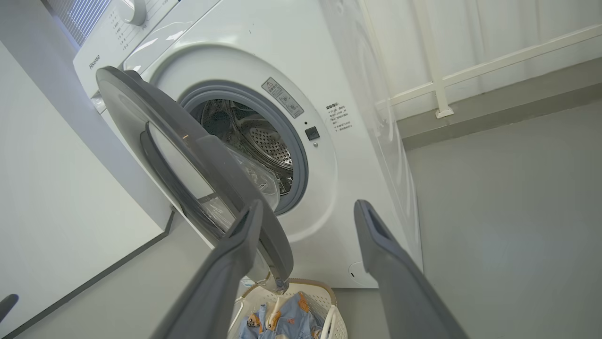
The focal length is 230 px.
How far off is the washing machine near (358,188) from whoever took this picture in inches? Format: JSON
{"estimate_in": 16.6}
How far do you reckon the washing machine near (358,188) is from the door near (122,94) in inches? Format: JSON
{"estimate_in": 14.9}
What's the distance from my viewpoint to the basket near (324,289) in inches? Format: JSON
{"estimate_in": 20.1}
please estimate depth for the grey gasket near (301,164)
Report lengths in inches. Format: JSON
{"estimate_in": 17.9}
Of the steel drum near (267,140) and the door near (122,94), which is a longer way from the camera? Format: JSON
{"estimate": "steel drum"}
Tell me the distance from the viewpoint to the clothes near (286,321). Report lengths in inches. Format: JSON
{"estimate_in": 19.9}
What's the range from the camera to the point at (309,249) in inches? Format: JSON
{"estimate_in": 22.1}
Which is nearer to us in this shot, the point at (330,79) or the point at (100,291)? Format: JSON
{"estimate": "point at (330,79)"}
